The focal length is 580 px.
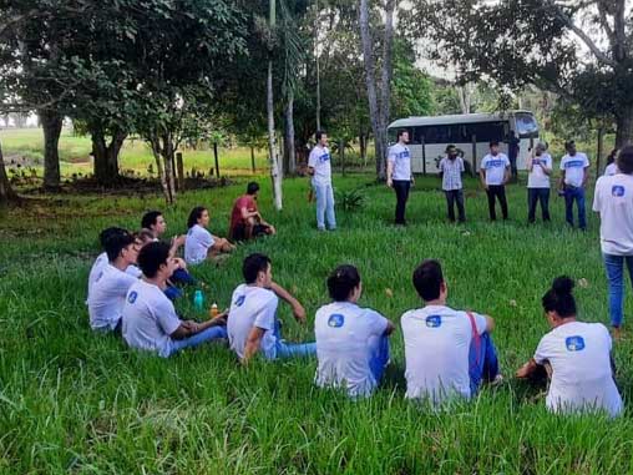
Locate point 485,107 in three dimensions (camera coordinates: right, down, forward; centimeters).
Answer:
(1539, -1178, 5082)

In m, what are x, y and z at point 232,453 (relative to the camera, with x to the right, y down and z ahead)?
(-0.35, 0.94, 2.61)

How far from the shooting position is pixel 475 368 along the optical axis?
3.60 metres

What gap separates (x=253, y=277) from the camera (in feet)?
15.0

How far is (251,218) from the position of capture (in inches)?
385

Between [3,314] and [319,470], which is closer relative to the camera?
[319,470]

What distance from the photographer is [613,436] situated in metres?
2.49

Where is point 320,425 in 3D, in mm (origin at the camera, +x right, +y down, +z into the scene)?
(35, 937, 2914)

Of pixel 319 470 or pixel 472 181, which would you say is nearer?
pixel 319 470

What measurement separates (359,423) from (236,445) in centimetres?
57

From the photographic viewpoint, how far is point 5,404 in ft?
11.0

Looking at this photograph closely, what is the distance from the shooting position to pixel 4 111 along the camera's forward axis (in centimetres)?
1188

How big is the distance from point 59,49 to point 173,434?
11.8 m

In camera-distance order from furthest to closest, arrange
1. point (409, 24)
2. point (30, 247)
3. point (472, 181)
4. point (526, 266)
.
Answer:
point (472, 181) → point (409, 24) → point (30, 247) → point (526, 266)

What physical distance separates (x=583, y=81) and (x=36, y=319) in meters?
13.1

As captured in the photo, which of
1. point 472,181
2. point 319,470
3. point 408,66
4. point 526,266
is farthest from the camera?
point 408,66

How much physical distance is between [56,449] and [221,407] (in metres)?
0.76

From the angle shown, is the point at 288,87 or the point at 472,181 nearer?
the point at 288,87

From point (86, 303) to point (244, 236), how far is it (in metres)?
4.22

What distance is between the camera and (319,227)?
10495mm

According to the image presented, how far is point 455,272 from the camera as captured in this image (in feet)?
23.0

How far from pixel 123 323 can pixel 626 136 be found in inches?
538

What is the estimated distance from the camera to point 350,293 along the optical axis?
3833 millimetres
